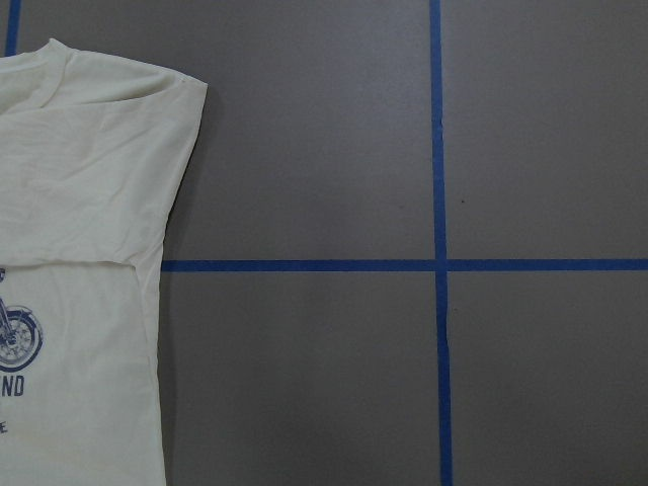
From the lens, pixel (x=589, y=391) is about three hundred ninety-one millimetres away.
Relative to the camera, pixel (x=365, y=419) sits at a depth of three hundred eighty-eight millimetres.
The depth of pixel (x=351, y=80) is four hundred thirty-two millimetres.
